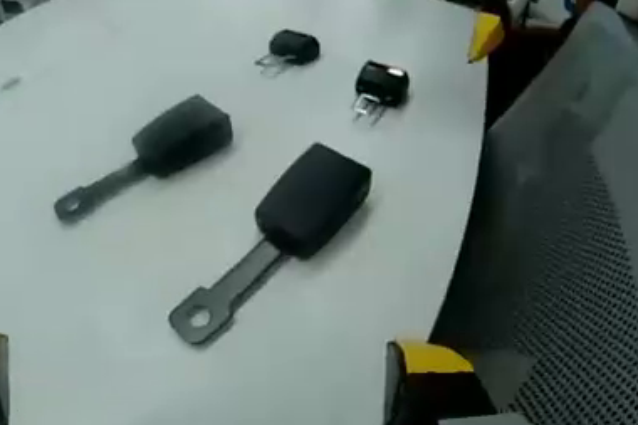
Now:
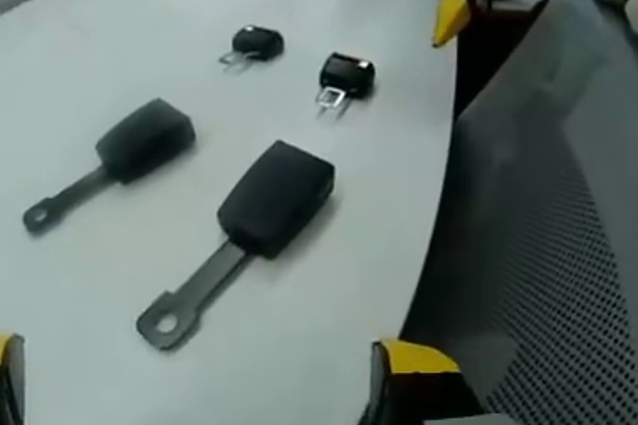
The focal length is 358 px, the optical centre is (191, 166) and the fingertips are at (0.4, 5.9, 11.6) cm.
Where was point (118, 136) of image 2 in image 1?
[155, 131]
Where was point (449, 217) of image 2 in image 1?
[476, 231]
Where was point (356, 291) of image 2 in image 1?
[388, 295]
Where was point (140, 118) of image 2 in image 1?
[178, 113]
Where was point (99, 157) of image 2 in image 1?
[135, 150]
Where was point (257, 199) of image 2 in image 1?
[295, 199]
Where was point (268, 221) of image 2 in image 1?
[305, 221]
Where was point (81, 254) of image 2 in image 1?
[113, 246]
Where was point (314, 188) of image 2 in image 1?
[351, 192]
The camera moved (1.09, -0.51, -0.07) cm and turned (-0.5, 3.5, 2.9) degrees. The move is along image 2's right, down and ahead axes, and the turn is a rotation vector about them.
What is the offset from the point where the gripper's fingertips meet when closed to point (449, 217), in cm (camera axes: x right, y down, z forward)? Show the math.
In image 1: (476, 231)
Lens distortion: too large to triangulate
Depth by eye ~ 23.7 cm
Right of the camera ~ 21.2 cm
Down from the camera ~ 4.2 cm
Offset = (right, down, depth) - fingertips = (21.2, 4.2, 23.7) - (0.4, 5.9, 11.6) = (20.8, -1.7, 12.1) cm
Would the fingertips close on that exact spot? no
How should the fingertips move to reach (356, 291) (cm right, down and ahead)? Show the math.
In image 1: (388, 295)
Lens distortion: too large to triangulate
Depth by eye ~ 18.6 cm
Right of the camera ~ 9.7 cm
Down from the camera ~ 7.4 cm
Offset = (right, down, depth) - fingertips = (9.7, 7.4, 18.6) - (0.4, 5.9, 11.6) = (9.3, 1.5, 7.0) cm
Would the fingertips close on that exact spot? no
